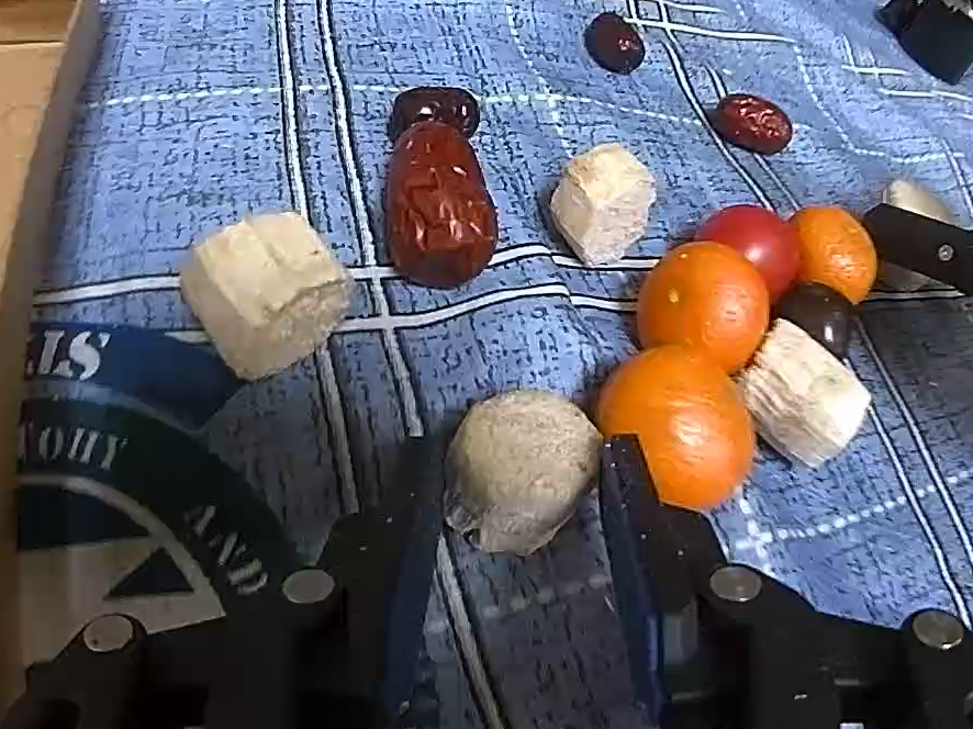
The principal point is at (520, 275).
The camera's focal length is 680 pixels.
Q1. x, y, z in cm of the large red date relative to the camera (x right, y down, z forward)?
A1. [-1.9, -1.7, 15.1]

